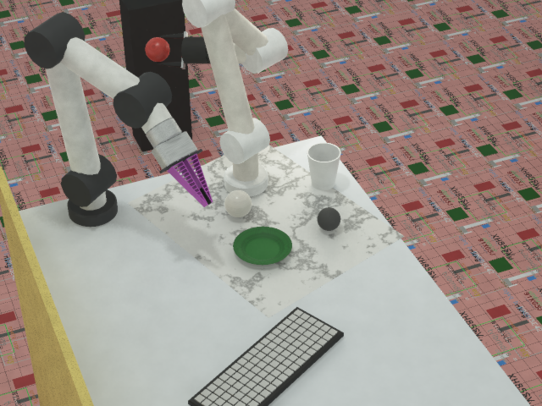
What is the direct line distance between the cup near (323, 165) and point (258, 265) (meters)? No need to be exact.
0.3
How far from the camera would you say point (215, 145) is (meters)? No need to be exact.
4.4
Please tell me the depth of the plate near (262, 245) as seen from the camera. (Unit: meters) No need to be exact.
2.8
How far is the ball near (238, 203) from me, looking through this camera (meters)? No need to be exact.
2.8
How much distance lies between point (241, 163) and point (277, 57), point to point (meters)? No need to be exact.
0.3
